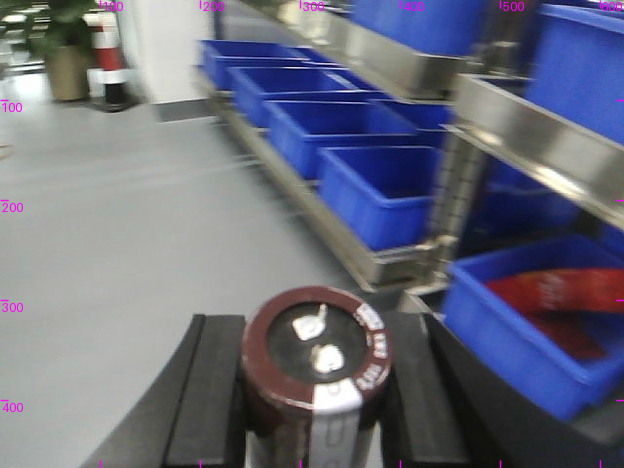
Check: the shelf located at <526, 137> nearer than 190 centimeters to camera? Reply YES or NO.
YES
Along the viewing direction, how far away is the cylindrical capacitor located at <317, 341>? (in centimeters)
10.4
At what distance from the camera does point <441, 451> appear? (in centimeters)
8.7
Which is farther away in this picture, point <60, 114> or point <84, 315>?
point <60, 114>
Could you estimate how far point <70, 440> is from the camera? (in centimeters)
118.8
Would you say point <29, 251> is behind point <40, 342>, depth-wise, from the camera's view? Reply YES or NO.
YES
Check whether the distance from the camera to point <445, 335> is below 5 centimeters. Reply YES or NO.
NO
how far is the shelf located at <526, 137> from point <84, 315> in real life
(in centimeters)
135.1
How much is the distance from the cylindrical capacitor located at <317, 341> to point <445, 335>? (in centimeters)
3.2
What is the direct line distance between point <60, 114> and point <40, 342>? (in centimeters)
175.9
